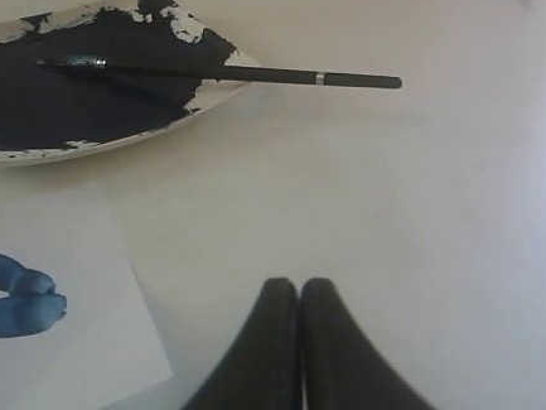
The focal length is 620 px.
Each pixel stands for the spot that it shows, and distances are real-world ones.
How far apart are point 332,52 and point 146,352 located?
36.1cm

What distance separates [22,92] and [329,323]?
47.0 cm

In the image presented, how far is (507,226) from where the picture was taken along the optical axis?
1.275ft

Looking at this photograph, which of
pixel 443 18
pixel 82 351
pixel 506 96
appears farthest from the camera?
pixel 443 18

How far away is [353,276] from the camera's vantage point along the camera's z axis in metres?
0.35

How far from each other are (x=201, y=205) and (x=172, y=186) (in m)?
0.03

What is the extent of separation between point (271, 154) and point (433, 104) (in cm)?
15.3

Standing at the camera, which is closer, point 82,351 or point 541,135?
point 82,351

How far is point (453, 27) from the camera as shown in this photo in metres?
0.63

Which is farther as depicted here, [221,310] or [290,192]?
[290,192]

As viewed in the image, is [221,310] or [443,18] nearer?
[221,310]

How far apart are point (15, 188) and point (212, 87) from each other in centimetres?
17.0

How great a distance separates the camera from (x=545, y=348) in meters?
0.32

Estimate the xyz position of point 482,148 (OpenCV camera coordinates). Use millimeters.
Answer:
(155, -42, 455)

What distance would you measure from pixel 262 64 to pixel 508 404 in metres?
0.36

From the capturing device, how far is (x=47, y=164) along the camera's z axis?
1.428 feet

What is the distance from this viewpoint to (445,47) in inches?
23.31

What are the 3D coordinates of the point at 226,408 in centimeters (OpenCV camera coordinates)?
(-0.5, 2.4, 7.6)

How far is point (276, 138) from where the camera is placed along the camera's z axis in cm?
46.3

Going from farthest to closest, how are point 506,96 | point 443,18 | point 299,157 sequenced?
point 443,18 > point 506,96 > point 299,157

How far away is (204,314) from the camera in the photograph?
0.33 metres

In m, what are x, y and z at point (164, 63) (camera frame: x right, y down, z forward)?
(-0.094, -0.123, 0.534)

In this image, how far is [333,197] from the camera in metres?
0.41
